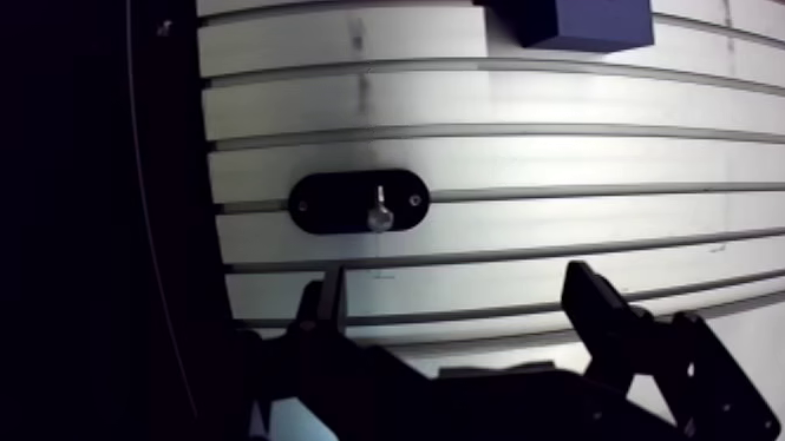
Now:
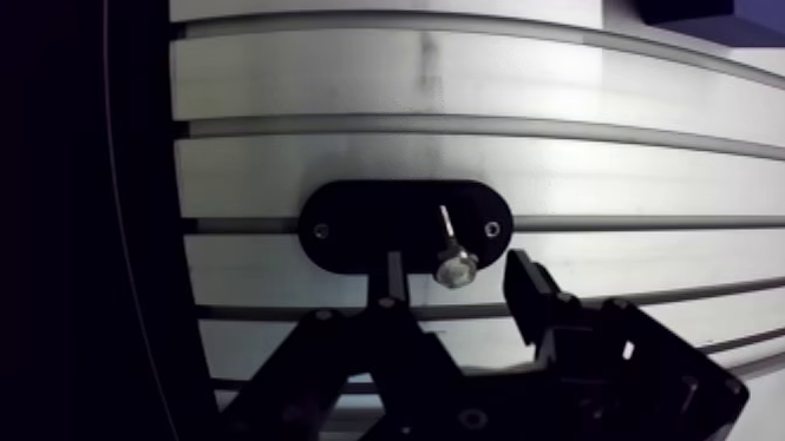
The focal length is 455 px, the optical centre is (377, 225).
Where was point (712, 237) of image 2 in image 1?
[608, 202]
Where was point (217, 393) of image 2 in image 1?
[238, 331]
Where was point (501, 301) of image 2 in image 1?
[432, 253]
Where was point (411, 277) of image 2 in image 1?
[365, 236]
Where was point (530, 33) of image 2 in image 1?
[436, 66]
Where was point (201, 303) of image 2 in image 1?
[227, 262]
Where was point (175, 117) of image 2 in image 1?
[207, 138]
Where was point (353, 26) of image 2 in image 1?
[317, 74]
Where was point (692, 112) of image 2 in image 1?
[573, 107]
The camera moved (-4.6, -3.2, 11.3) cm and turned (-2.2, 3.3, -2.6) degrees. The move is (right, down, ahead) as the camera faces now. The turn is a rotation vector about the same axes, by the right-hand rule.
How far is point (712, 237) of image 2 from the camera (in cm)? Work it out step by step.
Match in image 1: (608, 202)
Lens distortion: too large to triangulate
Depth by eye ~ 23.6 cm
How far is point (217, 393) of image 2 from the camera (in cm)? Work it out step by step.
Match in image 1: (238, 331)
Lens distortion: too large to triangulate
Depth by eye ~ 25.3 cm
